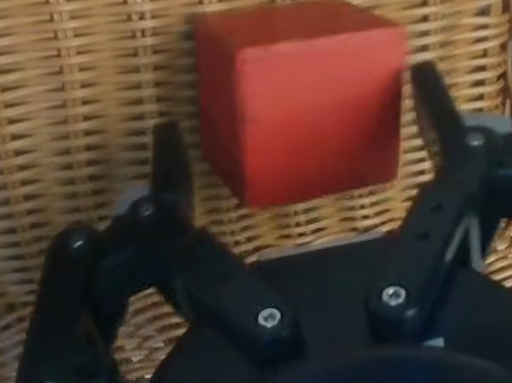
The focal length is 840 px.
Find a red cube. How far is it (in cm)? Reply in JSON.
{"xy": [298, 79], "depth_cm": 24.2}
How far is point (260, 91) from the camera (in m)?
0.241
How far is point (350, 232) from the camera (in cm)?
34.1
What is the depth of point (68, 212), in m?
0.301
